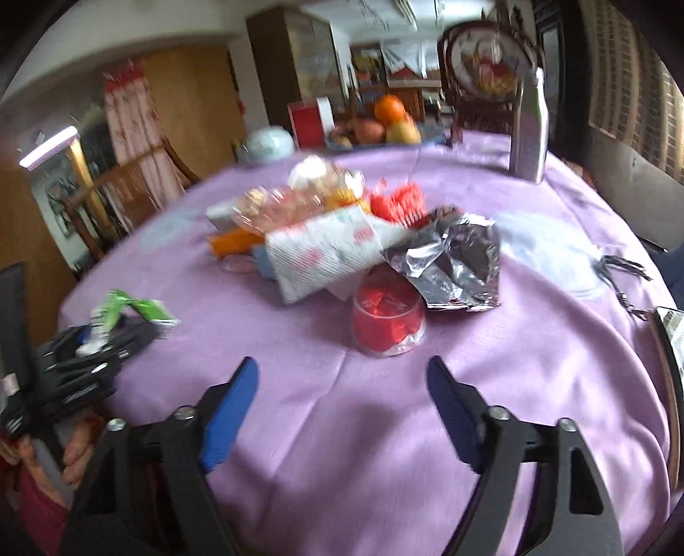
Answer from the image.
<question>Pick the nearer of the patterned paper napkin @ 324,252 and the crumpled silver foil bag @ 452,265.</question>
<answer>the crumpled silver foil bag</answer>
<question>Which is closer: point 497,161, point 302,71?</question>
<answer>point 497,161</answer>
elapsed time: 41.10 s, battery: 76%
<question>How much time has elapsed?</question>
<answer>41.10 s</answer>
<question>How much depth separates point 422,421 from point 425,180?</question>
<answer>249 millimetres</answer>
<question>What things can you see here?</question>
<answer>Table, cloth, foil, red cup, patterned paper, fruit, bottle, chairs, curtains, grippers</answer>
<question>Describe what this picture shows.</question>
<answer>A gripper's black fingers reach toward a cluttered table, with another gripper held by a hand at the left and fruit and chairs further back.</answer>
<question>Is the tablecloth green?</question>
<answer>No, the tablecloth is purple.</answer>
